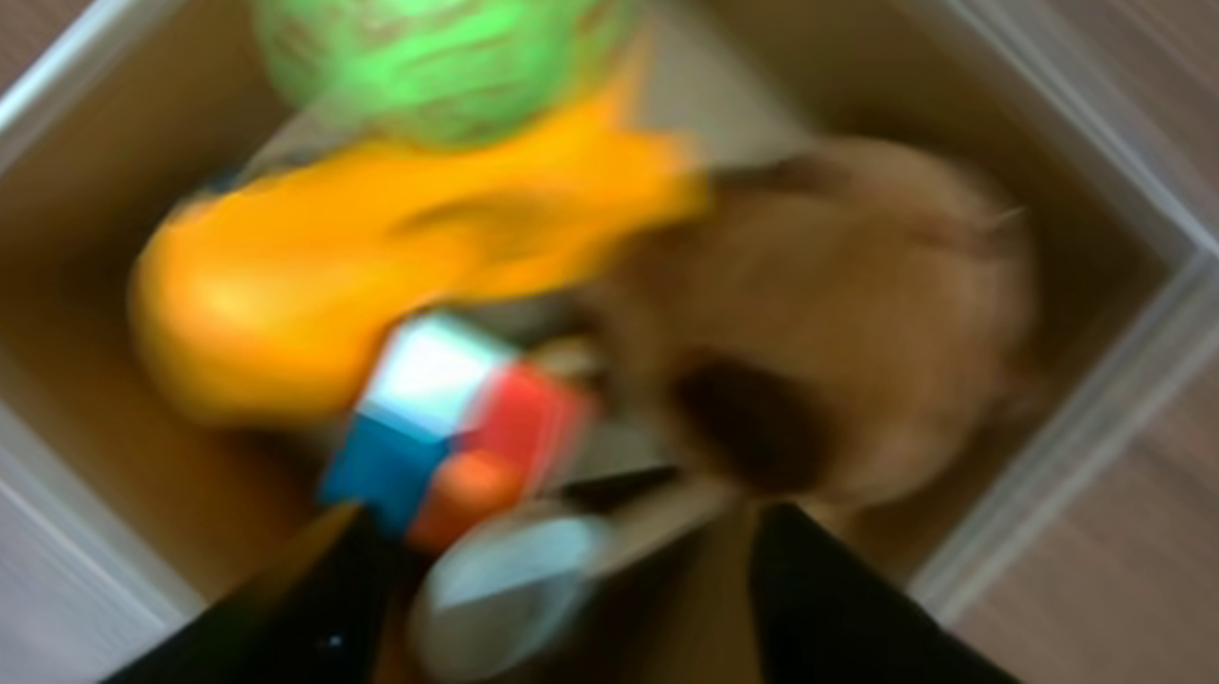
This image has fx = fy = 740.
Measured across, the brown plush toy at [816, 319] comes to 8.4 centimeters.
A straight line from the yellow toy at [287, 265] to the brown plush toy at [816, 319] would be 11.4 centimeters long.
